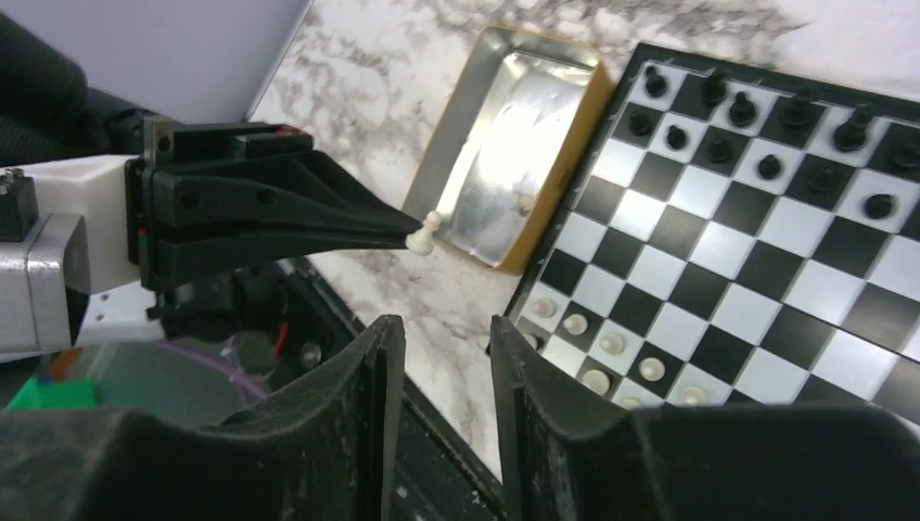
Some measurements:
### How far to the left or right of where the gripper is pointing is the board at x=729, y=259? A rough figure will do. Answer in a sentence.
The off-center distance of the board from the gripper centerline is 7 inches to the right.

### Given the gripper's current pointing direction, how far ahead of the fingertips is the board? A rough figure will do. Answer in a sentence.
The gripper's remaining advance to be level with the board is 5 inches.

